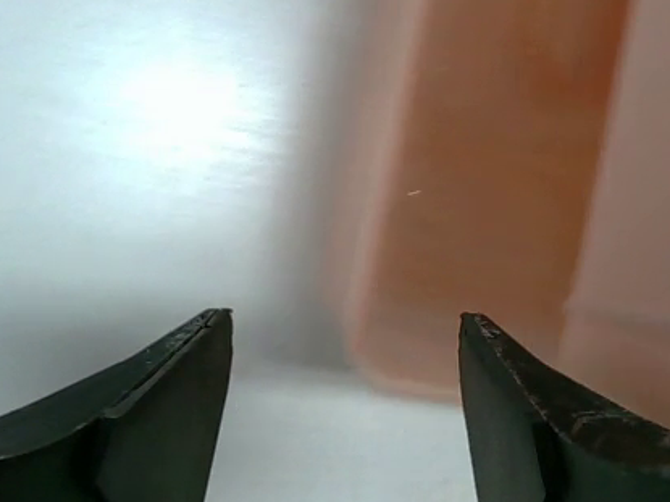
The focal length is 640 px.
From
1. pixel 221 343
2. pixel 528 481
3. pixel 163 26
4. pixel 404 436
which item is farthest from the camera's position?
pixel 404 436

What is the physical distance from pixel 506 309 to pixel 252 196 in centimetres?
15.6

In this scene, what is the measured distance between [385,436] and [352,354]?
5.0cm

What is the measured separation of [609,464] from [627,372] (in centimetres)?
7.7

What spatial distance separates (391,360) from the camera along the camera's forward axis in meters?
0.340

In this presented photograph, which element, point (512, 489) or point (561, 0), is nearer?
point (512, 489)

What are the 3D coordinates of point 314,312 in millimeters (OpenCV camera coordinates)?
(-11, 32, 327)

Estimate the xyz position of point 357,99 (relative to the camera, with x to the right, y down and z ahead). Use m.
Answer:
(0.012, -0.077, 0.324)

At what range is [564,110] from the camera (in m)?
0.357

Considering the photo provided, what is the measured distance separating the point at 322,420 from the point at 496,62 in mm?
215

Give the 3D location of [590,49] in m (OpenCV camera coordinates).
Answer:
(0.148, -0.117, 0.359)

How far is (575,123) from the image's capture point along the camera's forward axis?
36.0cm

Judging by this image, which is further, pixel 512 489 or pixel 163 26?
pixel 163 26

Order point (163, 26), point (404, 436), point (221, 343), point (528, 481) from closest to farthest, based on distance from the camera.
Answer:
point (528, 481) < point (221, 343) < point (163, 26) < point (404, 436)

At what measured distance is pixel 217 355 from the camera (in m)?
0.139

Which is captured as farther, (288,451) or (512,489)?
(288,451)

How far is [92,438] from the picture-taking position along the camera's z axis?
0.080m

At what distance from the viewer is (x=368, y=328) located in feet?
1.100

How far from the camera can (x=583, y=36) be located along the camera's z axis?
357mm

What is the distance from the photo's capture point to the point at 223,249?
12.27 inches

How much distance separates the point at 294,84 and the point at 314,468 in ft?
0.648

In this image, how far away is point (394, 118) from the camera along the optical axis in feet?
1.082

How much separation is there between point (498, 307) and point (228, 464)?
16.8cm
